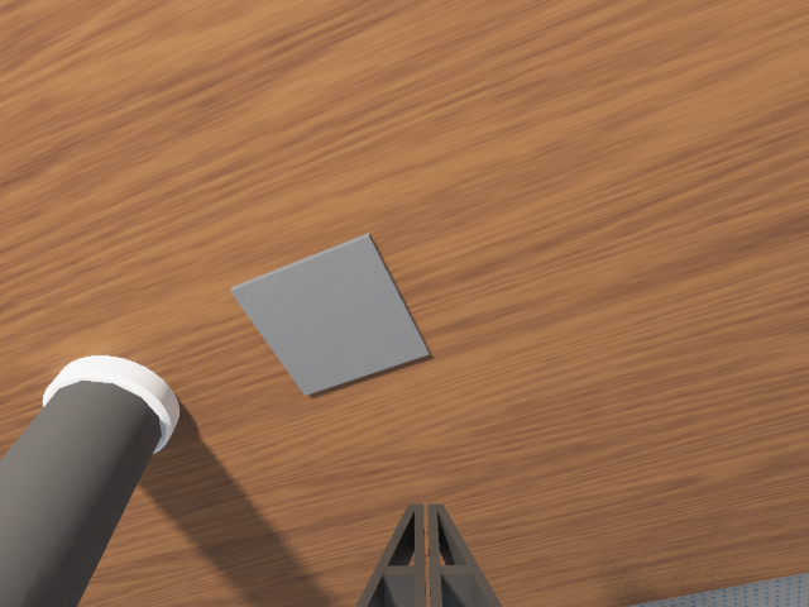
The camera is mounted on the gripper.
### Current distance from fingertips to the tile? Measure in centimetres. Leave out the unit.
23.1

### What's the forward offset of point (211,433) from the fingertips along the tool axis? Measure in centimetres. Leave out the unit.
24.8

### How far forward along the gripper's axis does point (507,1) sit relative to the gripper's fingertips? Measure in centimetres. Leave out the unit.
19.0

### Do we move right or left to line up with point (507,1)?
right

